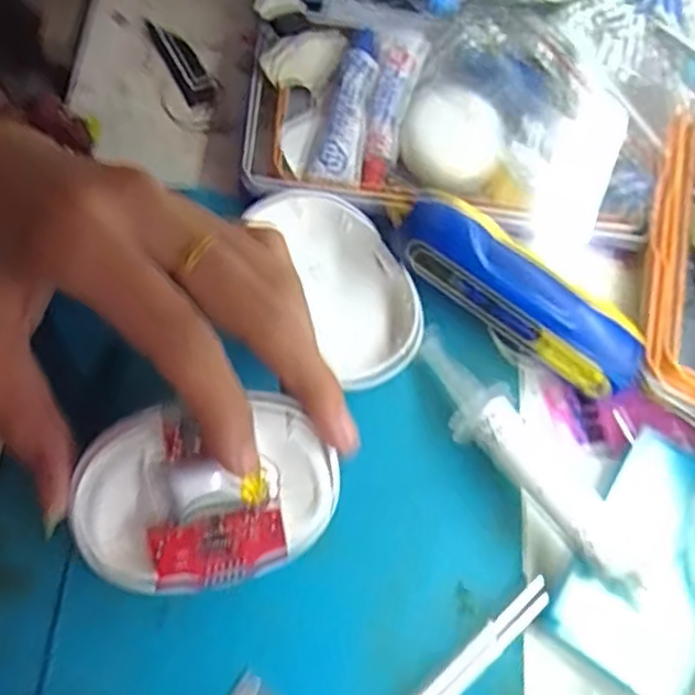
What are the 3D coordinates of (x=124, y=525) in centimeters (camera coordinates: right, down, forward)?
(-7.2, 5.7, 23.9)

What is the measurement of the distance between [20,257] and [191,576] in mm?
115

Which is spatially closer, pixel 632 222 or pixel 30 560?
pixel 30 560

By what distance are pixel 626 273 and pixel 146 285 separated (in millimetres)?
230

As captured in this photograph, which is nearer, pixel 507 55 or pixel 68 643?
pixel 68 643

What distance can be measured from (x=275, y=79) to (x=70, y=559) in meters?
0.22

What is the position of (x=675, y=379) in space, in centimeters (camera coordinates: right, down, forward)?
(12.3, 1.2, 27.9)

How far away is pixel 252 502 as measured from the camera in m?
0.24

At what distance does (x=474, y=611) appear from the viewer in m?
0.28

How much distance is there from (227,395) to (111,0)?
0.25 meters

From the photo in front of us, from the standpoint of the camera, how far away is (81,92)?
13.55 inches

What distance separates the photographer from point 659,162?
344 millimetres

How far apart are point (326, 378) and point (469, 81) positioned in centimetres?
18.7

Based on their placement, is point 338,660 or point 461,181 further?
point 461,181

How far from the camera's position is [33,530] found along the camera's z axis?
0.26 meters

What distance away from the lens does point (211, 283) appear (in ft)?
0.78

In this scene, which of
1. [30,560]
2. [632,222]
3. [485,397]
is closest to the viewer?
[30,560]

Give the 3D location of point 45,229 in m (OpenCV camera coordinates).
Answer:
(-0.090, -0.035, 0.221)

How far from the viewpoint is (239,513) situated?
9.38 inches

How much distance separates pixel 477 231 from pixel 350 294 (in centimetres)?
5.9

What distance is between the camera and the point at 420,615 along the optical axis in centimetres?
27.5

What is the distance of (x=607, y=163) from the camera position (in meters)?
0.34

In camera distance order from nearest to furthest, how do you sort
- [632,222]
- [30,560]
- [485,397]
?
[30,560]
[485,397]
[632,222]
